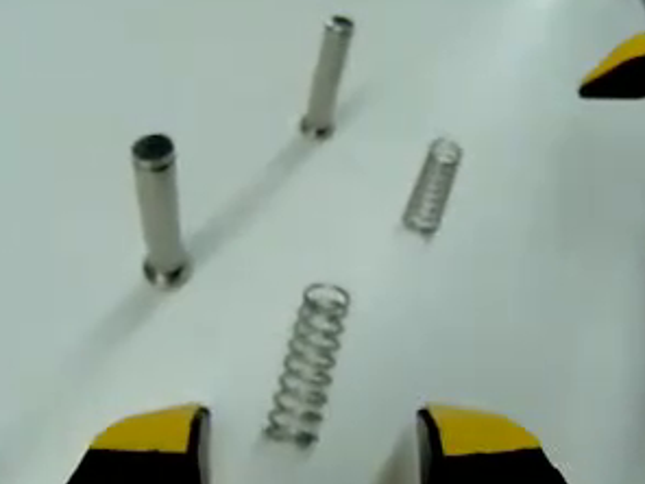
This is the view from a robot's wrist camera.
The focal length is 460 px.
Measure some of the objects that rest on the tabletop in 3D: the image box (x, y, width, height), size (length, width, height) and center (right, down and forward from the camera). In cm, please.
metal pin: [133, 133, 57, 155], [1.2, 1.1, 5.7], [-4.7, -0.5, 13.1] cm

